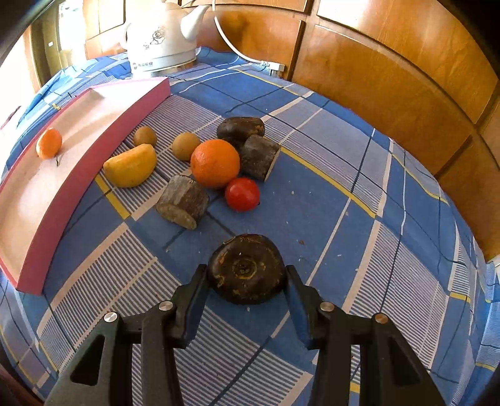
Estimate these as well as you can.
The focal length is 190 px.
Suppose the yellow fruit at (127,169) stays put and the small red fruit at (242,193) gets nudged toward it. Seen from the camera, does the small red fruit at (242,193) slide right or left?
A: left
B: right
A: left
Which way in the image should the yellow fruit at (127,169) be dragged so it ends up nearer the small red fruit at (242,193), right or left?
A: right
B: left
A: right
